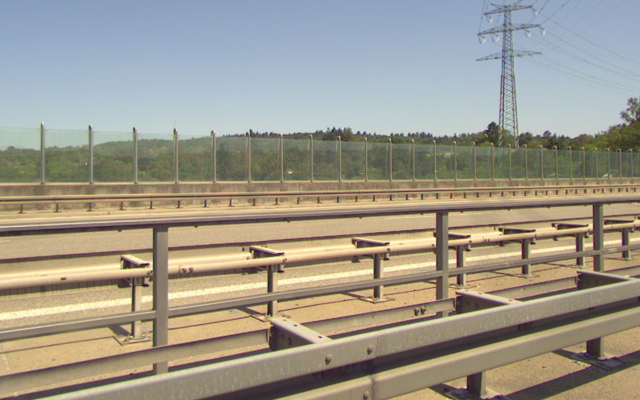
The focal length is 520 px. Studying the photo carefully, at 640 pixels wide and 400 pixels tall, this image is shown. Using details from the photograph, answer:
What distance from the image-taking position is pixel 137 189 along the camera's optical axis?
22.0 m

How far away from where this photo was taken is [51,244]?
10.4m

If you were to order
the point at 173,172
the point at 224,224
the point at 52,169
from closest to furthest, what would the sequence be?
the point at 224,224
the point at 52,169
the point at 173,172

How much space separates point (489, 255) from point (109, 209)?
53.0 ft

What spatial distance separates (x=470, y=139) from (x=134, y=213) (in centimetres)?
2618

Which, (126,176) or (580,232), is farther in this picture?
(126,176)

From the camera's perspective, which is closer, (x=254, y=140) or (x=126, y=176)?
(x=126, y=176)

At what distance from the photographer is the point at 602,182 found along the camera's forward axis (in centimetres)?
4616

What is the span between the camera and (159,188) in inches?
938

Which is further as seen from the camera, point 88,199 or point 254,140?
point 254,140

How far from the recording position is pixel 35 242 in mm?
10643

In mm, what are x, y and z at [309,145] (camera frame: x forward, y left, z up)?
(29321, 654, 2915)

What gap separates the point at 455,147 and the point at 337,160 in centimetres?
1007

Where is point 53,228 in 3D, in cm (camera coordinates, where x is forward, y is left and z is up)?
(1364, 725, -76)

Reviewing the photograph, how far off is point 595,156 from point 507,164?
12122 mm

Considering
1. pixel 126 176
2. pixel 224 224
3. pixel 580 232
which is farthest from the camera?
pixel 126 176

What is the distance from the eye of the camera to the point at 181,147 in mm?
24458

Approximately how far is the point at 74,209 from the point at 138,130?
4895 millimetres

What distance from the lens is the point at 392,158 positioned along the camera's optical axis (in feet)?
109

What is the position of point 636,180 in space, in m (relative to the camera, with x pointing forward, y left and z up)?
(49.52, -27.49, 1.77)

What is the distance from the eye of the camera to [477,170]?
38.0m

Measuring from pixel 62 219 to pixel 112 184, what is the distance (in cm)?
607

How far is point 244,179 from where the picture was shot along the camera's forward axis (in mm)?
26639
